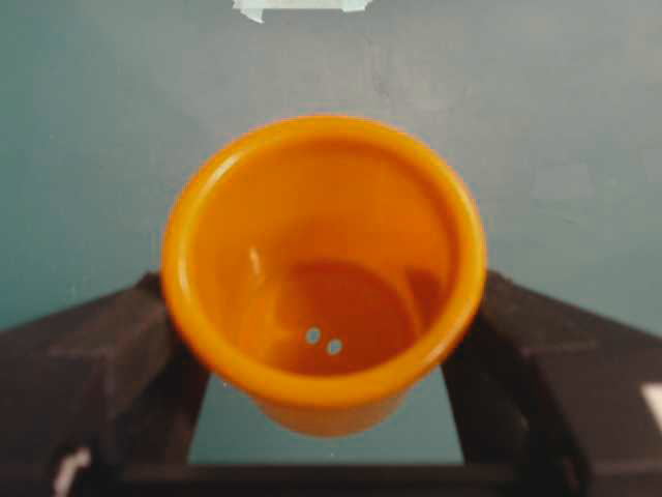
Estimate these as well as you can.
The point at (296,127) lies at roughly 12.4 centimetres from the camera.
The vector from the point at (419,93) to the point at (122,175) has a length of 13.8 centimetres.
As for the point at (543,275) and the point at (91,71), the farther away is the point at (91,71).
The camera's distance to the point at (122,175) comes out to 28.2 centimetres.
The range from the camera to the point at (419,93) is 30.4 centimetres.
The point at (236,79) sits 31.3 centimetres from the camera.
